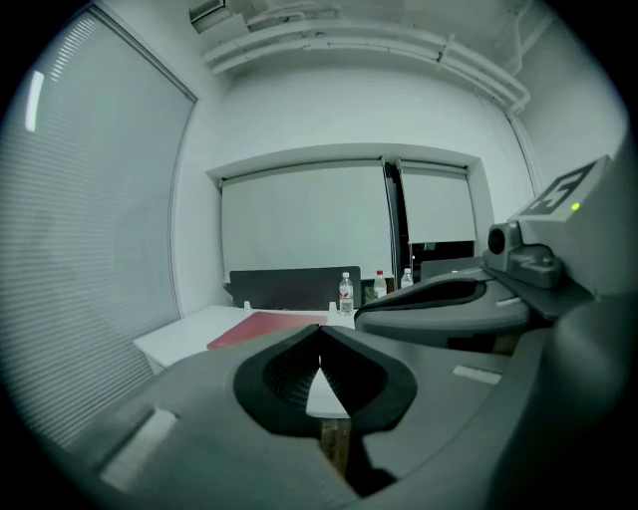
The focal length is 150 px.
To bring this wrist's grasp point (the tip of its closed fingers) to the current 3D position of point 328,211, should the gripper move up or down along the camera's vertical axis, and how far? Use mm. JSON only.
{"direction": "up", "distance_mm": 324}

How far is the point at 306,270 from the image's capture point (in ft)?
2.707

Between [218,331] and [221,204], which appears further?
[221,204]

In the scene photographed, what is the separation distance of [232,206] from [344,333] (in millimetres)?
1262

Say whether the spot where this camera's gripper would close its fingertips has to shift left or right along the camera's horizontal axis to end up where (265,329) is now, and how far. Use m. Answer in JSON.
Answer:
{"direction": "left", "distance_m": 0.254}

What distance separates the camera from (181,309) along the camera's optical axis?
709mm

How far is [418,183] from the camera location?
3.214ft

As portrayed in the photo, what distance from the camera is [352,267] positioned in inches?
31.39

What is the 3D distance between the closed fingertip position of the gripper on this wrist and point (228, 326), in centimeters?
79.4

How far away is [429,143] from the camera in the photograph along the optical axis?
775 millimetres

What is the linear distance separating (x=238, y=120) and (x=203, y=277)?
4.201 feet

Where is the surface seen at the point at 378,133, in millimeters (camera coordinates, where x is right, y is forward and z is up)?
(398, 809, 779)

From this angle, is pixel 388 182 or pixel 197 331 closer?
pixel 197 331

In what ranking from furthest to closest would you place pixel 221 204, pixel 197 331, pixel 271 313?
pixel 221 204 → pixel 271 313 → pixel 197 331

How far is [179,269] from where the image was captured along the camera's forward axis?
2.406ft

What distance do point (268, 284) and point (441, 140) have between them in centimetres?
155.8

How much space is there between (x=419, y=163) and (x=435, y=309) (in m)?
1.350

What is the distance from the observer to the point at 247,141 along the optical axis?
89.7 cm

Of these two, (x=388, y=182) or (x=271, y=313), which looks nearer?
(x=271, y=313)

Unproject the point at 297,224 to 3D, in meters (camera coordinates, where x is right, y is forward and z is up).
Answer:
(-0.142, 1.023, 0.186)

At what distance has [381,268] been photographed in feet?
3.201

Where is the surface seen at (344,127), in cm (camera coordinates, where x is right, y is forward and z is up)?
(17.4, 83.0, 82.2)

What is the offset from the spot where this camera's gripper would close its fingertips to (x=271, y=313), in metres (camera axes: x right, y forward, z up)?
(-0.279, 0.714, -0.309)

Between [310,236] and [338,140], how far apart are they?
0.659 metres

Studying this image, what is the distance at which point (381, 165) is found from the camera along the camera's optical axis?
0.956 m

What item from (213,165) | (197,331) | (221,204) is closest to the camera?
(197,331)

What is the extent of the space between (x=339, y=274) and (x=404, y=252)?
56.1 cm
